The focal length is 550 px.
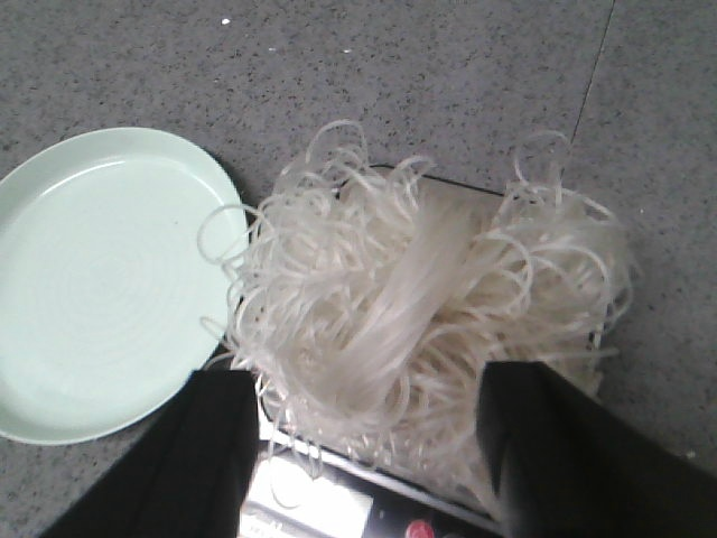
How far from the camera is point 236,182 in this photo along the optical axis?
34.5cm

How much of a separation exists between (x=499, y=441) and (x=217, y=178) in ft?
0.871

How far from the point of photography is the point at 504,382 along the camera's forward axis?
3.96 inches

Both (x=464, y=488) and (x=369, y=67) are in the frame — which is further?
(x=369, y=67)

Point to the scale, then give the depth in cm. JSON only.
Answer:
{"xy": [336, 510], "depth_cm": 24.7}

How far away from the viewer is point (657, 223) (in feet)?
0.990

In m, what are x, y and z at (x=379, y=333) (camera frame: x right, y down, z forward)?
(0.009, 0.029, 0.203)

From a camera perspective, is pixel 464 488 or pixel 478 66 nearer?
pixel 464 488

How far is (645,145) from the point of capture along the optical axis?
0.320m

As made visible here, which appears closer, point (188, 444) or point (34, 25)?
point (188, 444)

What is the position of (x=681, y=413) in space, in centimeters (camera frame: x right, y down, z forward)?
(15.5, 7.4, 26.4)

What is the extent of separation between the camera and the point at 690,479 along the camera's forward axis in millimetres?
71

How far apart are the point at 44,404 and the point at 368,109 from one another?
0.251 meters

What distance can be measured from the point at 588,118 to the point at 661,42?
7.4cm

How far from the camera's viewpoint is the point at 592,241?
0.264 m

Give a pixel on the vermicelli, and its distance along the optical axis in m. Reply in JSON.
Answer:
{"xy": [415, 303], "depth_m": 0.199}

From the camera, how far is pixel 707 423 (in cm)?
26.1

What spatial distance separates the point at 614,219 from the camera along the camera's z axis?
29.6cm

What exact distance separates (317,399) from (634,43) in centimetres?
29.7
